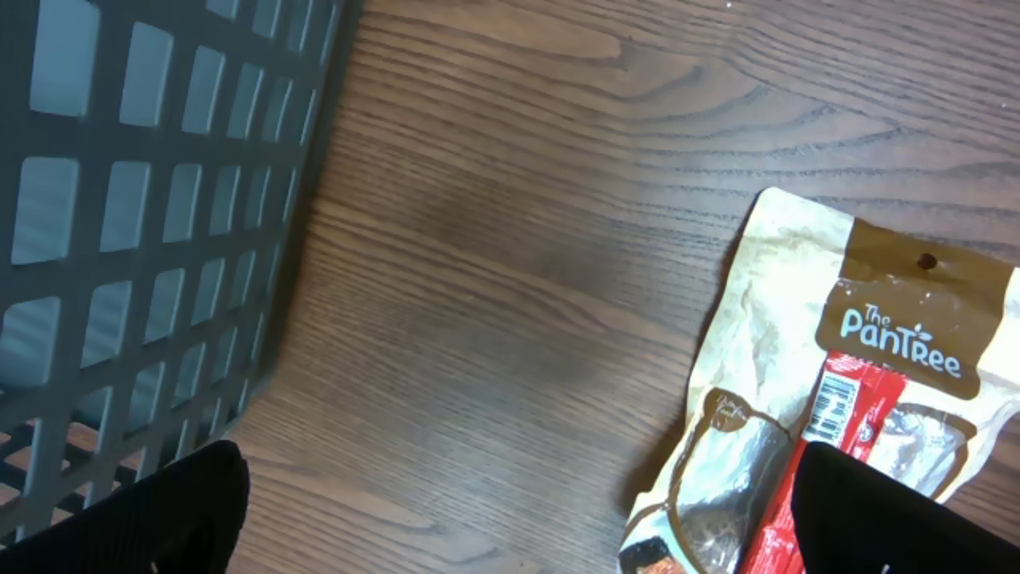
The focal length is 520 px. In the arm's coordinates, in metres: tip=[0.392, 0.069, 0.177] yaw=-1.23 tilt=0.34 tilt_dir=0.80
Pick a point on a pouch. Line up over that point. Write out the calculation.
Pouch: at (829, 397)
Spot straight below the gripper: (563, 302)
Error right in the image ≈ 0.120 m
Error up in the image ≈ -0.032 m
Image right, in the arm's axes = (cos(yaw), sin(yaw)) = (cos(-1.23), sin(-1.23)) = (0.334, -0.942)
Image up, in the arm's axes = (-sin(yaw), cos(yaw)) = (0.942, 0.334)
Move = error right × image right + error up × image up = 0.120 × (0.334, -0.942) + (-0.032) × (0.942, 0.334) = (0.010, -0.124) m
New position = tip + move = (0.392, 0.069) + (0.010, -0.124) = (0.402, -0.055) m
Length of the move = √(0.010² + (-0.124)²) = 0.124 m
Lined up before moving (within 0.02 m)? 0.124 ≥ 0.02, so no
